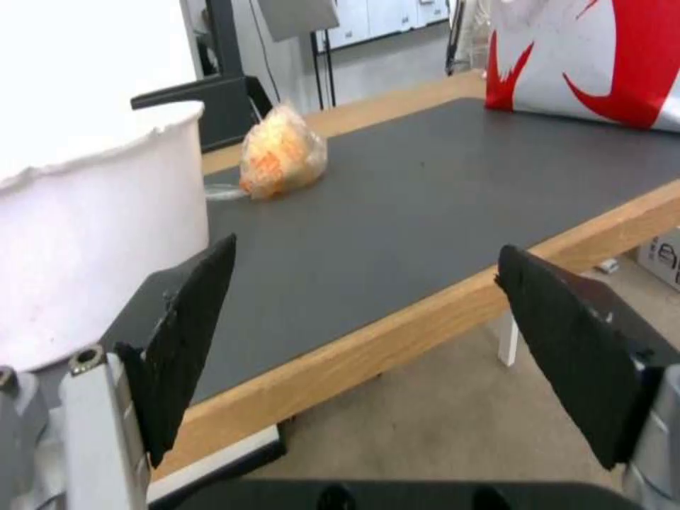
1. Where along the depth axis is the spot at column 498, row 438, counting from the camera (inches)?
Approximately 40.2 in.
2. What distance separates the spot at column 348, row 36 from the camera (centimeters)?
I'd estimate 279.1 cm.
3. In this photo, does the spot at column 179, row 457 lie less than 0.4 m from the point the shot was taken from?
Yep
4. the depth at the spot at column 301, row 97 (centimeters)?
301.0 cm from the camera.
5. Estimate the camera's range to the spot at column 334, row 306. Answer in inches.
Somewhere near 9.0 in.
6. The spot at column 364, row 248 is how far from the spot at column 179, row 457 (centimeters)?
Around 16.4 cm, point to point.
